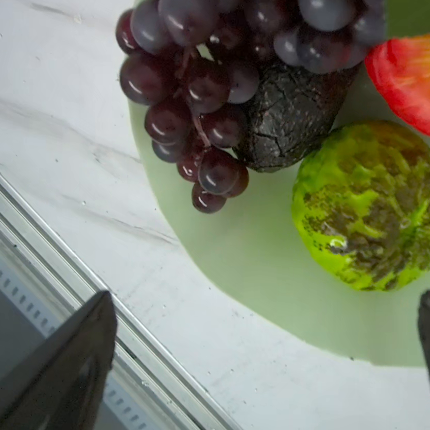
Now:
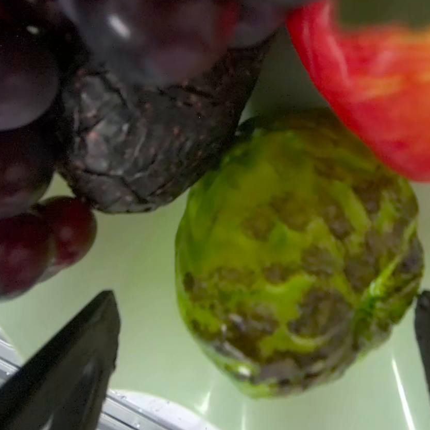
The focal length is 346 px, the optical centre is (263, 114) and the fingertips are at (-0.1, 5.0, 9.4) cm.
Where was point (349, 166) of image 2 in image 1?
[399, 142]
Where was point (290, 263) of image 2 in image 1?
[364, 184]
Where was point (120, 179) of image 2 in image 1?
[275, 139]
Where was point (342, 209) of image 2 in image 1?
[394, 161]
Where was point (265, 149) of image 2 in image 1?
[350, 132]
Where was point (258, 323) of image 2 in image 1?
[346, 215]
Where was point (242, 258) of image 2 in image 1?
[338, 180]
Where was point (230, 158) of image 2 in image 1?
[329, 139]
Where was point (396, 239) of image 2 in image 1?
[427, 184]
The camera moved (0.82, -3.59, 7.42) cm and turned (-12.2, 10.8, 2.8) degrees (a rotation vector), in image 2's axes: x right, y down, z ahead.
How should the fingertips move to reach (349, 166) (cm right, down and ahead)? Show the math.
In image 1: (399, 142)
Lens distortion: small
Without the rotation = (399, 142) rotated by (12.2, -10.8, -2.8) degrees = (328, 63)
Parallax in y = 63 - 166 = -103 px
Pixels from centre = 63 - 114 = -51 px
Depth = (focal length * move down - pixels from centre * move ahead) / parallax = (346 * (-3.59) - (-51) * 7.42) / (-103) = (-1242.14 - (-378.42)) / (-103) = -863.72 / (-103) = 8.4 cm
Right of the camera = (x - centre x) * depth / focal length = (349 - 263) * 8.4 / 346 = 2.1 cm
Down from the camera = (y - centre y) * depth / focal length = (166 - 114) * 8.4 / 346 = 1.3 cm
From the fingertips = (right, down, depth) - fingertips = (2.1, 1.3, 8.4) - (-0.1, 5.0, 9.4) = (2.2, -3.7, -1.0) cm
Between the fingers? no
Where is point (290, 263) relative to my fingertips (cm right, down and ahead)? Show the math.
In image 1: (364, 184)
Lens distortion: small
Without the rotation = (364, 184) rotated by (12.2, -10.8, -2.8) degrees = (296, 105)
Parallax in y = 105 - 263 = -158 px
Pixels from centre = 105 - 114 = -9 px
Depth = (focal length * move down - pixels from centre * move ahead) / parallax = (346 * (-3.59) - (-9) * 7.42) / (-158) = (-1242.14 - (-66.78)) / (-158) = -1175.36 / (-158) = 7.4 cm
Right of the camera ≈ 0.6 cm
Down from the camera ≈ 3.0 cm
From the fingertips = (right, down, depth) - fingertips = (0.6, 3.0, 7.4) - (-0.1, 5.0, 9.4) = (0.7, -2.0, -2.0) cm
Between the fingers? no
